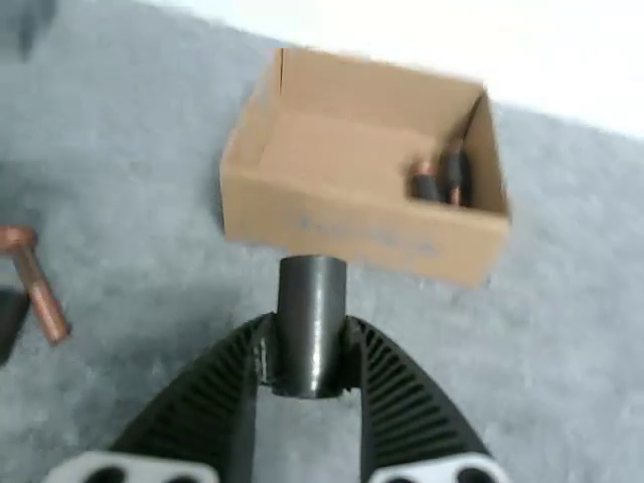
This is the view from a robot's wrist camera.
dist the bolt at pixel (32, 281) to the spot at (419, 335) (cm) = 19.5
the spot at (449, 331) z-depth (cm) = 24.4
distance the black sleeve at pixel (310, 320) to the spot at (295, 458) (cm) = 10.6
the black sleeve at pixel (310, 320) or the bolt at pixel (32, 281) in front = black sleeve
